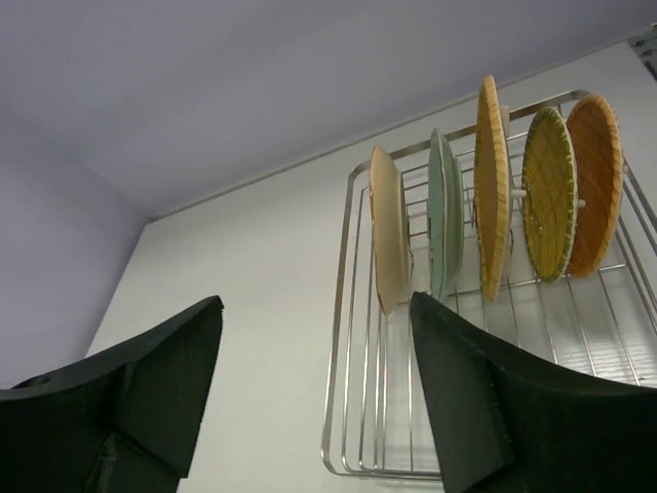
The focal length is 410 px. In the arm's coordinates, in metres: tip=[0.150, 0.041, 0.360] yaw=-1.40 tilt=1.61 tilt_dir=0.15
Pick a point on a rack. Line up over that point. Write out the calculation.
Rack: pixel (591, 326)
Spot straight below the gripper: (509, 486)
Error right in the image ≈ 0.120 m
Error up in the image ≈ 0.131 m
Image right, in the arm's axes = (cos(yaw), sin(yaw)) = (cos(-1.40), sin(-1.40)) = (0.170, -0.985)
Image up, in the arm's axes = (-sin(yaw), cos(yaw)) = (0.985, 0.170)
Move = error right * image right + error up * image up = 0.120 * (0.170, -0.985) + 0.131 * (0.985, 0.170) = (0.149, -0.096) m
Target = tip + move = (0.150, 0.041) + (0.149, -0.096) = (0.299, -0.055) m
Length of the move = sqrt(0.149^2 + (-0.096)^2) = 0.177 m
Lined up before moving (within 0.02 m)? 0.177 >= 0.02, so no
